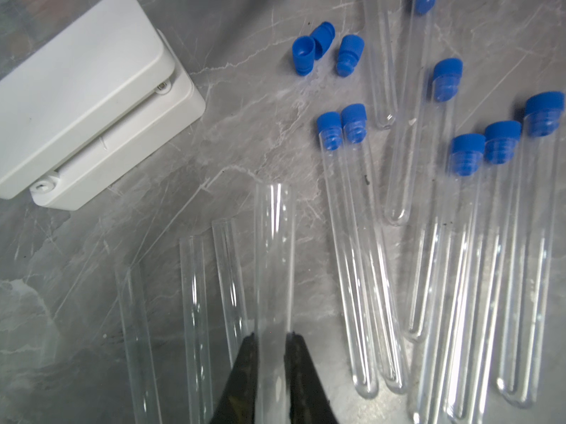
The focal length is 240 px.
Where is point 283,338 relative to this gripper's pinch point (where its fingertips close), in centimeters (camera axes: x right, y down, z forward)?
(0.1, 2.4, 5.5)

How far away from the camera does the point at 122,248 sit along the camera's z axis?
0.586 ft

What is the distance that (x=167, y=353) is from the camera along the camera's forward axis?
16.0 cm

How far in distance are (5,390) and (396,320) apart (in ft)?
0.94

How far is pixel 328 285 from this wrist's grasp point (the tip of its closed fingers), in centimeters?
6.4

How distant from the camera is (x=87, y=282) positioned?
178 millimetres

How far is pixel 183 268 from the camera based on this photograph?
16.8cm

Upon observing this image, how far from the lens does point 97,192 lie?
186 millimetres

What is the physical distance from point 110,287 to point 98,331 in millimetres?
30

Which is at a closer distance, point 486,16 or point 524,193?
point 524,193

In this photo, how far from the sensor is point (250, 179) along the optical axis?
17.1cm

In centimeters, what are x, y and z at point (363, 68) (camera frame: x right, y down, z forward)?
(5.7, -9.6, 17.1)

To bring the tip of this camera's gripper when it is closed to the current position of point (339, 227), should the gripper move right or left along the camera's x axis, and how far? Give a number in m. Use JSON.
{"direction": "right", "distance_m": 0.038}

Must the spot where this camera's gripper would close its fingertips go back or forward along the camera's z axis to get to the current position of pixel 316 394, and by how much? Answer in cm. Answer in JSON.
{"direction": "back", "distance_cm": 2.8}

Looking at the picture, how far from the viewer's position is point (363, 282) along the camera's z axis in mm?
148

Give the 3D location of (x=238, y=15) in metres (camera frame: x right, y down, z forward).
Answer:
(-0.036, -0.152, 0.196)

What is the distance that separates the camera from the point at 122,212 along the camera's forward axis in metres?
0.18

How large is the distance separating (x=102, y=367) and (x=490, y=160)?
0.934 ft

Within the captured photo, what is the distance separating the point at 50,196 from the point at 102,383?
130mm

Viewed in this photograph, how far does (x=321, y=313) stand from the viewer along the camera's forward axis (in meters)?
0.15

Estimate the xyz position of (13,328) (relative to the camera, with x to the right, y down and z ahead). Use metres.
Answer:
(-0.212, 0.086, 0.182)

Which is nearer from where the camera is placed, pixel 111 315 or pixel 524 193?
pixel 524 193

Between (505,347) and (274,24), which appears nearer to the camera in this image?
(505,347)

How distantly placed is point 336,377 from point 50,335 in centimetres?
21.2

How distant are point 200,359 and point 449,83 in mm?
230
